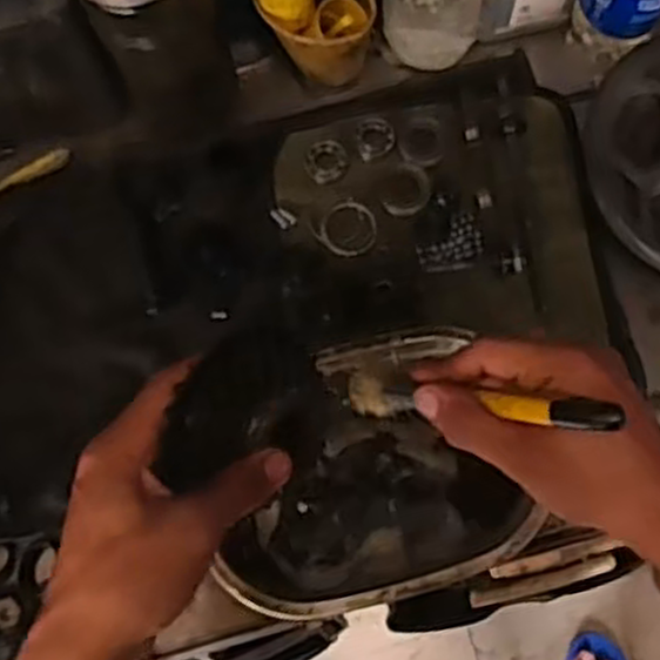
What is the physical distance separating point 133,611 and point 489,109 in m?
0.423

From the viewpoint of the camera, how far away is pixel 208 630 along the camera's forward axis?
58.5 cm

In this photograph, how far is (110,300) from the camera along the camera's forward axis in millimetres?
644

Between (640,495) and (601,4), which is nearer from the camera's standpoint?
(640,495)

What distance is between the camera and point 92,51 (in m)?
0.596

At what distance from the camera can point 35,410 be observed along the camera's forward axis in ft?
2.041

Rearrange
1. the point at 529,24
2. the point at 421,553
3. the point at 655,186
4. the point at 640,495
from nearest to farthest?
the point at 640,495, the point at 421,553, the point at 655,186, the point at 529,24

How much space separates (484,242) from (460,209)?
0.029 metres

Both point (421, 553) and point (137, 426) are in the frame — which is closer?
point (137, 426)

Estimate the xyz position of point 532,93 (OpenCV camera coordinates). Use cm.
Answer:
(15.0, -17.5, 66.7)

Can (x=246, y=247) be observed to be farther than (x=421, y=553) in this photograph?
Yes

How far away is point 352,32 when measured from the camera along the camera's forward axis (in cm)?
62.0

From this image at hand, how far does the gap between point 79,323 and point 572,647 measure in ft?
3.200

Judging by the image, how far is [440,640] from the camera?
4.379ft

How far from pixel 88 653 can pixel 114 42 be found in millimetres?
354

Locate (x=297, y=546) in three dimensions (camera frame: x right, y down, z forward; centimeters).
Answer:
(-1.8, 13.0, 56.8)

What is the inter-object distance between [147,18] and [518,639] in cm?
109.7

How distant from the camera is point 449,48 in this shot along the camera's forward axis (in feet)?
2.187

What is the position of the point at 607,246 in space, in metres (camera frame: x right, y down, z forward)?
(0.195, -0.059, 0.634)

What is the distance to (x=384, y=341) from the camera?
1.933 feet

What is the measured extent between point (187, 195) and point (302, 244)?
3.58 inches

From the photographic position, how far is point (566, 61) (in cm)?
69.8

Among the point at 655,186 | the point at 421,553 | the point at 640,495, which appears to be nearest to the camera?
the point at 640,495
